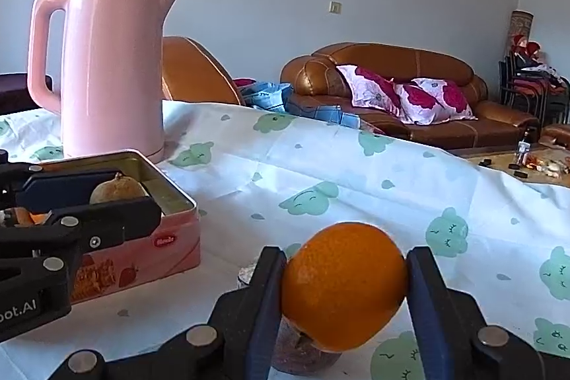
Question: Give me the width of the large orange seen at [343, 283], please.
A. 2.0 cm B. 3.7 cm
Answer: B

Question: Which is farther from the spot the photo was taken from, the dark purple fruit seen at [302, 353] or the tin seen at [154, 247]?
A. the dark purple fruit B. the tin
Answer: B

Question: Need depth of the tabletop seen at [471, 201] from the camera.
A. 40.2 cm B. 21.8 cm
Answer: A

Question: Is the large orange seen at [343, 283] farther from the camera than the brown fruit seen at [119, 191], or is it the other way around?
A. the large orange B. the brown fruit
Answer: B

